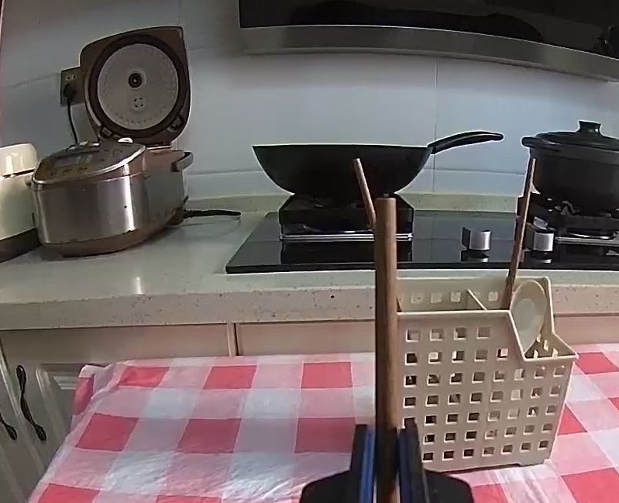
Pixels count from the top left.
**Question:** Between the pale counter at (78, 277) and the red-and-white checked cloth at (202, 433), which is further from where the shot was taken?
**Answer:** the pale counter

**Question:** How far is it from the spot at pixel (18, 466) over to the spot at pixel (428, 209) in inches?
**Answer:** 38.9in

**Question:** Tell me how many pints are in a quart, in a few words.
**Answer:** Two pints

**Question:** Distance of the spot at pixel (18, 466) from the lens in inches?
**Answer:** 26.4in

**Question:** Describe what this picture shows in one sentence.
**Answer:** A gripper holds a brown stick upright near a beige utensil holder on a checked cloth, with a rice cooker, a wok and a dark pot on the kitchen counter and stove behind.

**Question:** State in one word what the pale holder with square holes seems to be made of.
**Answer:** Plastic

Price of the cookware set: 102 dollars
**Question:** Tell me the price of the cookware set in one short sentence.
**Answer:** The cookware set costs 102 dollars.

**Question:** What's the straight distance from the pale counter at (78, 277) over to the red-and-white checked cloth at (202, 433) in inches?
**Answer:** 14.6in

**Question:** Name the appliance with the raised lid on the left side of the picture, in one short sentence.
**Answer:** It is a rice cooker with its lid open.

